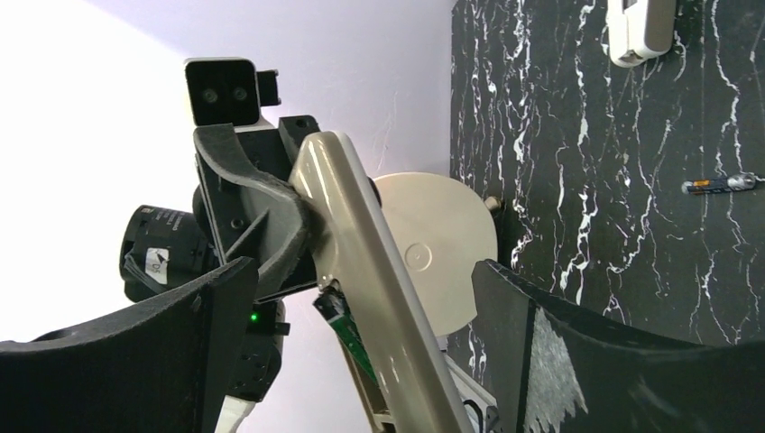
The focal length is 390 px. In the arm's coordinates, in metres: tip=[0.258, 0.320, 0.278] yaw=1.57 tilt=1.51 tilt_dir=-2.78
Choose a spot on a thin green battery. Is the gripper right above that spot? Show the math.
Thin green battery: pixel (347, 334)
Spot straight below the gripper: (362, 266)
Error right in the picture ~ 0.003 m
Error up in the picture ~ -0.025 m
Picture right, in the arm's axes = (cos(yaw), sin(yaw)) = (cos(1.57), sin(1.57)) = (0.001, 1.000)
Picture up, in the arm's axes = (-sin(yaw), cos(yaw)) = (-1.000, 0.001)
Move = error right * picture right + error up * picture up = 0.003 * (0.001, 1.000) + (-0.025) * (-1.000, 0.001) = (0.025, 0.003) m
Target = tip + move = (0.258, 0.320) + (0.025, 0.003) = (0.283, 0.323) m
Distance to move = sqrt(0.025**2 + 0.003**2) = 0.025 m
Lined up (within 0.02 m)? 0.025 >= 0.02, so no
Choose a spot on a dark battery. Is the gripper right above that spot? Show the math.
Dark battery: pixel (718, 185)
Spot straight below the gripper: (362, 266)
Error right in the picture ~ -0.052 m (measured parallel to the ground, though from here the point appears right of the landing spot)
Error up in the picture ~ 0.075 m
Picture right, in the arm's axes = (cos(yaw), sin(yaw)) = (cos(1.57), sin(1.57)) = (0.001, 1.000)
Picture up, in the arm's axes = (-sin(yaw), cos(yaw)) = (-1.000, 0.001)
Move = error right * picture right + error up * picture up = -0.052 * (0.001, 1.000) + 0.075 * (-1.000, 0.001) = (-0.075, -0.052) m
Target = tip + move = (0.258, 0.320) + (-0.075, -0.052) = (0.183, 0.268) m
Distance to move = sqrt((-0.075)**2 + (-0.052)**2) = 0.091 m
Lined up (within 0.02 m)? 0.091 >= 0.02, so no
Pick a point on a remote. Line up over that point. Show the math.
Remote: pixel (643, 29)
Spot straight below the gripper: (362, 266)
Error right in the picture ~ -0.053 m (measured parallel to the ground, though from here the point appears right of the landing spot)
Error up in the picture ~ 0.209 m
Picture right, in the arm's axes = (cos(yaw), sin(yaw)) = (cos(1.57), sin(1.57)) = (0.001, 1.000)
Picture up, in the arm's axes = (-sin(yaw), cos(yaw)) = (-1.000, 0.001)
Move = error right * picture right + error up * picture up = -0.053 * (0.001, 1.000) + 0.209 * (-1.000, 0.001) = (-0.209, -0.053) m
Target = tip + move = (0.258, 0.320) + (-0.209, -0.053) = (0.049, 0.267) m
Distance to move = sqrt((-0.209)**2 + (-0.053)**2) = 0.216 m
Lined up already (within 0.02 m)? 0.216 >= 0.02, so no
